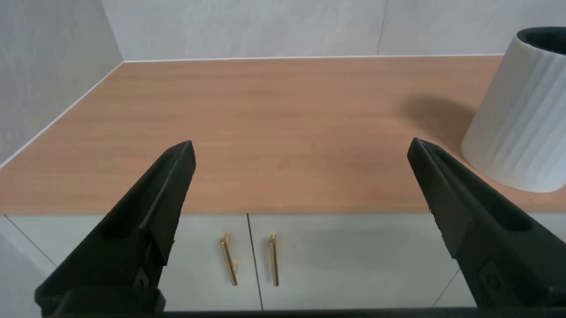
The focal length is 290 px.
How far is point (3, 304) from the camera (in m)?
0.51
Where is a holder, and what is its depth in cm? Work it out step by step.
Location: (522, 115)
Edges: (513, 38), (513, 187)
Size in pixels = 187 - 38 = 149 px
Real size ~ 22.4 cm
Depth = focal length * real size / size in pixels = 290 * 22.4 / 149 = 43.6 cm
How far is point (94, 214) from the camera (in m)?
0.43
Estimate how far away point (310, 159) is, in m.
0.51
